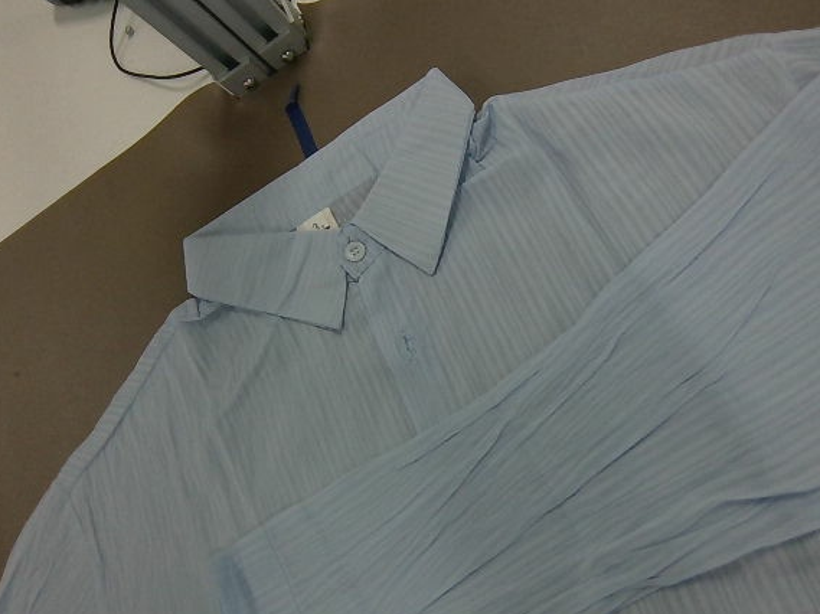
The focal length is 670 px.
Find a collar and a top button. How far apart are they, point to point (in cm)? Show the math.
Collar: pixel (247, 260), depth ≈ 42.2 cm
Top button: pixel (356, 250), depth ≈ 39.8 cm
Gap across the image ≈ 7.3 cm
Depth gap = 42.2 - 39.8 = 2.4 cm
Total distance = √(gap across the image² + depth gap²) = √(7.3² + 2.4²) = 7.7 cm
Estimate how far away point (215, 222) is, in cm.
44.4
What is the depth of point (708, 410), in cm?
30.7
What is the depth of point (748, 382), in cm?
30.3
